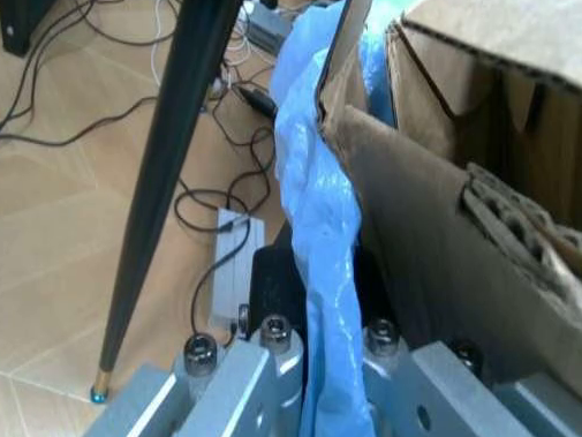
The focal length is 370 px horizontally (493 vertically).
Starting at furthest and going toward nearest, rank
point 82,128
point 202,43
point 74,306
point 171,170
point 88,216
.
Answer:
1. point 82,128
2. point 88,216
3. point 74,306
4. point 171,170
5. point 202,43

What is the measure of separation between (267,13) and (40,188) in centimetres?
106.6

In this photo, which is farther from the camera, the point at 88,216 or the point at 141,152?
the point at 141,152

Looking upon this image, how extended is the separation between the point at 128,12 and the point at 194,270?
82.5 centimetres

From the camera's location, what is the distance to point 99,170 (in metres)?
0.95

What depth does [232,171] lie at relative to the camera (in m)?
1.15

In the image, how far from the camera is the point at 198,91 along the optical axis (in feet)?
1.22

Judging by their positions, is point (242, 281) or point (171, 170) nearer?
point (171, 170)

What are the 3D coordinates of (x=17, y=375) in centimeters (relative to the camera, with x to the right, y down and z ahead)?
(-50.9, 21.9, 66.1)

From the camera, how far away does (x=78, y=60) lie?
1112 mm

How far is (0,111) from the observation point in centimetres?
91.9

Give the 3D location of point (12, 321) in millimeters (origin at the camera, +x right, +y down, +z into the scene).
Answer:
(-550, 151, 702)

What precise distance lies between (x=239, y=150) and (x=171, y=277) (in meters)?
0.43

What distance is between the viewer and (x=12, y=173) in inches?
33.44

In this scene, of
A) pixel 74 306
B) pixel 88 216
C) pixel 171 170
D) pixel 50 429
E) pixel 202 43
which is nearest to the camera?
pixel 202 43

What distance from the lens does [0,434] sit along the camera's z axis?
0.61 m

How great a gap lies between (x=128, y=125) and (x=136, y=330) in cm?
49.2

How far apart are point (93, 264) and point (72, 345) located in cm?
15.1

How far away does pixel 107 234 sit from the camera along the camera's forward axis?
874 millimetres

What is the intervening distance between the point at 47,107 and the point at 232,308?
65.1cm

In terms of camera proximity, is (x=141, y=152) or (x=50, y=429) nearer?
(x=50, y=429)

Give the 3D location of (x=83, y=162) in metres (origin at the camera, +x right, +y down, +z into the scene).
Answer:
(-0.537, -0.109, 0.945)

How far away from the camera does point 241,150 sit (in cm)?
121.3
